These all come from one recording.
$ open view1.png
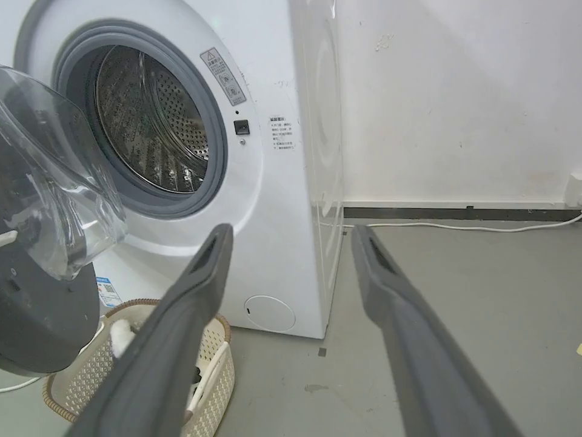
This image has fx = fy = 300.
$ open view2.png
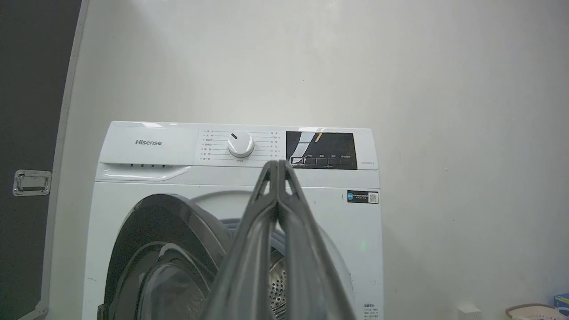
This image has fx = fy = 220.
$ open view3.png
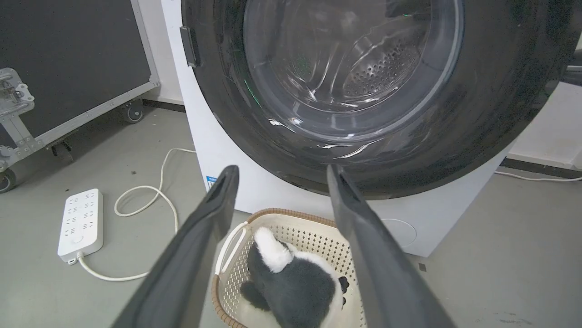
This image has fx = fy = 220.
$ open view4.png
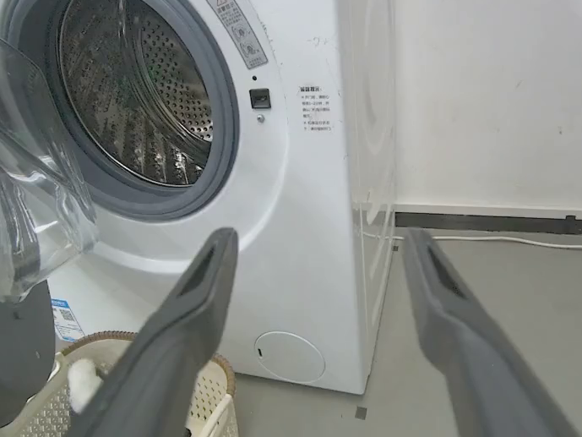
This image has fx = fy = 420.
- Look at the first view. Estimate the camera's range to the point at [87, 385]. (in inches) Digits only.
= 21.8
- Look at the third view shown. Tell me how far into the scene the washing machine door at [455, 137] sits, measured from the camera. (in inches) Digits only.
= 12.2
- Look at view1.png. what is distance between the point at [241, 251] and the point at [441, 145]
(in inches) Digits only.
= 27.0
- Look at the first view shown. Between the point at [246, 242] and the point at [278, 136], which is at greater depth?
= point at [246, 242]
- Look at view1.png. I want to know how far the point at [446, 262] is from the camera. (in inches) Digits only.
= 32.8
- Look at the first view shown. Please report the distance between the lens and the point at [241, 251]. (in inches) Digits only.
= 22.0
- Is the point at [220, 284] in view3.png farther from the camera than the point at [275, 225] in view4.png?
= No.
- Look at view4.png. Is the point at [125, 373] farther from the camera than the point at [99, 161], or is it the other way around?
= point at [99, 161]
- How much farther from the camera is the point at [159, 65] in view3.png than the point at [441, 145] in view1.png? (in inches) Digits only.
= 8.3
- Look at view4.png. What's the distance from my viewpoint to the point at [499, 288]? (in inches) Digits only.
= 32.6
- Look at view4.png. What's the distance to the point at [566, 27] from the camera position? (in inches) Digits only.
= 29.4
